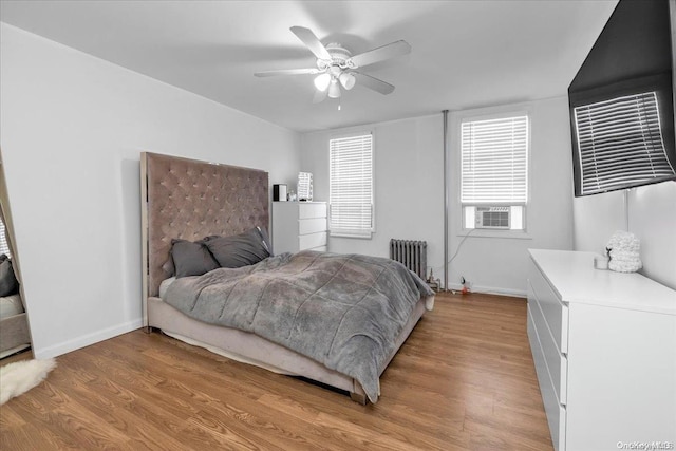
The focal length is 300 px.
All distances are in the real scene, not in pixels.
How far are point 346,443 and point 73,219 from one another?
2.73m

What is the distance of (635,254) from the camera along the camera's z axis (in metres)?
1.68

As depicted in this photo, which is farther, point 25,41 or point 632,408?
point 25,41

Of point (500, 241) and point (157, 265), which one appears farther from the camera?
point (500, 241)

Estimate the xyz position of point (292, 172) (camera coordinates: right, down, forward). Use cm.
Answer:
(-79, -91, 522)

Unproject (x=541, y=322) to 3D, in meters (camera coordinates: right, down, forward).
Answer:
(1.26, 0.60, 1.88)

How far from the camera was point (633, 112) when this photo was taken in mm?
1377

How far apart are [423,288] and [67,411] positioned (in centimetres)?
279

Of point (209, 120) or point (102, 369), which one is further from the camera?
point (209, 120)

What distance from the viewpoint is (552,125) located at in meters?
3.74

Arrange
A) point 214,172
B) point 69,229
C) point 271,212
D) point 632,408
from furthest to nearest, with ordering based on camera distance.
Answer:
point 271,212, point 214,172, point 69,229, point 632,408

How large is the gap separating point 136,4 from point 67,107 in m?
1.16

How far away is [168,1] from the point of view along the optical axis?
1.93m

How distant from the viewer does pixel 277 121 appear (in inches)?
184

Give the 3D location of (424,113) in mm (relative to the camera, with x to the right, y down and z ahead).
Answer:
(1228, -1597, 4309)

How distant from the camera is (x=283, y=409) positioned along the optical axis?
1.79 meters

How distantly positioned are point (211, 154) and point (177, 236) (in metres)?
1.14

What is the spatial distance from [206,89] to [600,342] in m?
3.87

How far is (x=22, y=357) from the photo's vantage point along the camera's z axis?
2338mm

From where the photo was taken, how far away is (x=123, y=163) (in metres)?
2.88

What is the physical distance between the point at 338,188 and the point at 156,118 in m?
2.83

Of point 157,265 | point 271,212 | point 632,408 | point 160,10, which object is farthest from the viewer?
point 271,212

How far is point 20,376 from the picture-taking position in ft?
6.74
